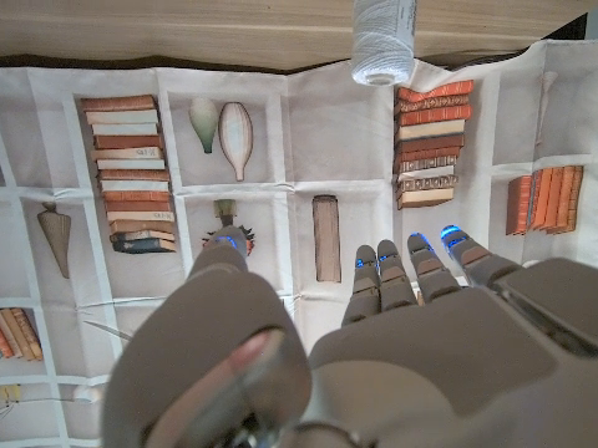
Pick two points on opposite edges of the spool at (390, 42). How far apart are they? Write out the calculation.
Physical size ≈ 4.7 cm
Endpoints: (353, 42), (414, 42)
Size in the image = 414 − 353 = 61 px
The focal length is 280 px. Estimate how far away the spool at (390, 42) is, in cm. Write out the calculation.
Depth = focal length × physical size ÷ size in the image = 280 × 4.7 ÷ 61 = 21.6 cm
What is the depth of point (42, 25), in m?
0.362
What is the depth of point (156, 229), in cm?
52.4
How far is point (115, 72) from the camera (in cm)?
46.1
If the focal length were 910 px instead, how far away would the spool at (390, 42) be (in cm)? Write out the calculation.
Depth = focal length × physical size ÷ size in the image = 910 × 4.7 ÷ 61 = 70.1 cm
